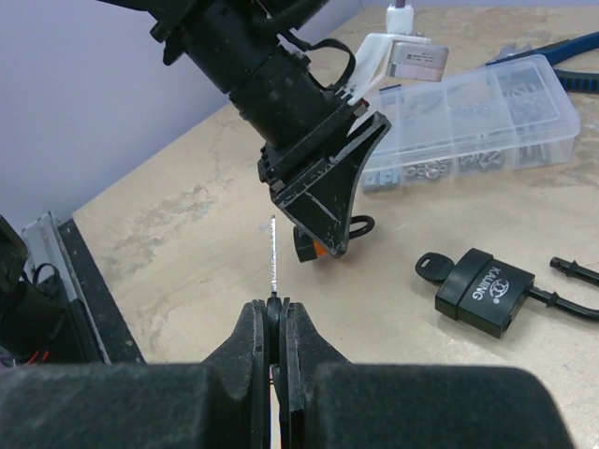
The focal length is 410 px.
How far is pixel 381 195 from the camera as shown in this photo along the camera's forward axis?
0.43 meters

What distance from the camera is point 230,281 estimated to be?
0.41 metres

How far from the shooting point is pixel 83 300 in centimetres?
47.6

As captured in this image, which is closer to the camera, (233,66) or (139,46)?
(233,66)

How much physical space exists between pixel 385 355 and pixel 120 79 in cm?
58.3

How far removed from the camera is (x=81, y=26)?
580mm

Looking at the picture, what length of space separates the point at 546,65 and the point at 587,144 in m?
0.09

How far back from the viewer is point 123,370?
0.03 meters

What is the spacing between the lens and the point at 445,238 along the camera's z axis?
1.192ft

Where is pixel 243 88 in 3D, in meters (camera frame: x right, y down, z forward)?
(-0.038, -0.093, 0.276)

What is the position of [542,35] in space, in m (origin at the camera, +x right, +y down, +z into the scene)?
(0.316, -0.247, 0.541)

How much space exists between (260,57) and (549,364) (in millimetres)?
273

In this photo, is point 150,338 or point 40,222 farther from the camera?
point 40,222

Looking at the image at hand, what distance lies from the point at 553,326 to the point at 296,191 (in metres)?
0.20

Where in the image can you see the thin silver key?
(273, 257)

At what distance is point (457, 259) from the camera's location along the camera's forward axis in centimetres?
34.4

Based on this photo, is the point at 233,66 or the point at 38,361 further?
the point at 38,361

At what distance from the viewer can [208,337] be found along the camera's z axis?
1.225ft
